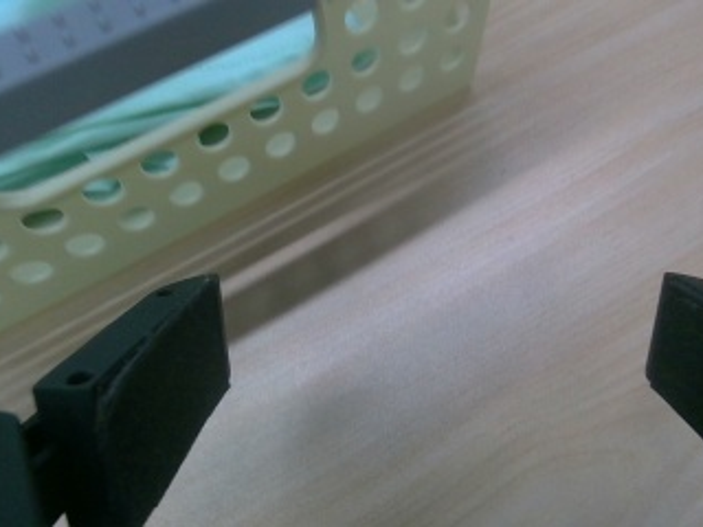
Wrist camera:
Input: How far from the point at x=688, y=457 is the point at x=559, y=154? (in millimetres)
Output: approx. 98 mm
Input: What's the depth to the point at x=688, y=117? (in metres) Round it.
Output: approx. 0.16 m
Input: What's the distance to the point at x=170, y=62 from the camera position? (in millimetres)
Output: approx. 86 mm
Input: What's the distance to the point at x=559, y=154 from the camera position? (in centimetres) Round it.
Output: approx. 16 cm
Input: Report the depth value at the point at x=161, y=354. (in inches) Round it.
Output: approx. 3 in
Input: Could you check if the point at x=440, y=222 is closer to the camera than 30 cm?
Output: yes
